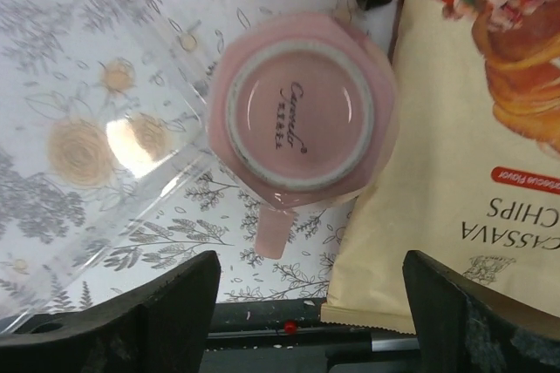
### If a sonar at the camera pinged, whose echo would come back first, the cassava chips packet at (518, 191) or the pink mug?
The pink mug.

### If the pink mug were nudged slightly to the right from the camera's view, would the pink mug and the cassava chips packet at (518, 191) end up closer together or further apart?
Closer together.

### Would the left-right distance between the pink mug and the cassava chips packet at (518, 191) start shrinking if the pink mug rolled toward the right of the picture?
Yes.

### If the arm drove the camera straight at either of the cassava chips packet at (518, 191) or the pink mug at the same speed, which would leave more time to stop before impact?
The cassava chips packet.

